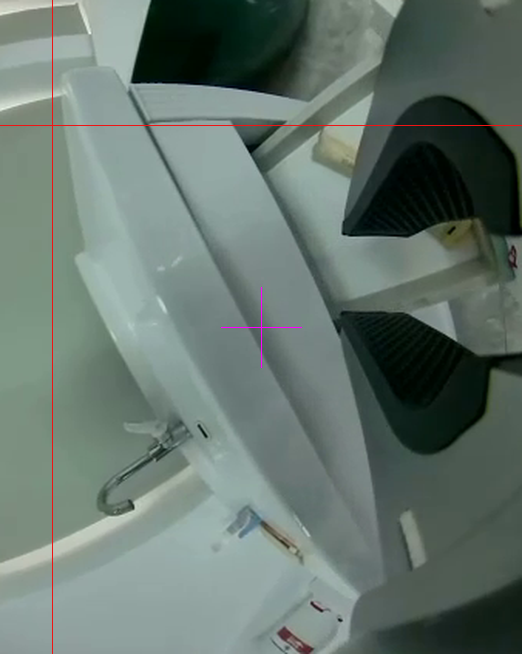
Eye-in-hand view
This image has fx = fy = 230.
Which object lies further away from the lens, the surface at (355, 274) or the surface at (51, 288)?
The surface at (51, 288)
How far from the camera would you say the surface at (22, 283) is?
18.3 in
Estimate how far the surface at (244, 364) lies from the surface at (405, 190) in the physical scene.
5.1 in
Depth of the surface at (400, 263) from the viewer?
10.5 in
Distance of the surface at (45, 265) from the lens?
19.8 in
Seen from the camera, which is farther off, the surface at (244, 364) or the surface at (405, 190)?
The surface at (244, 364)
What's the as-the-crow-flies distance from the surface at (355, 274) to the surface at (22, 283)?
32.7 in
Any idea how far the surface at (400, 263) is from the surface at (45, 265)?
33.5 in
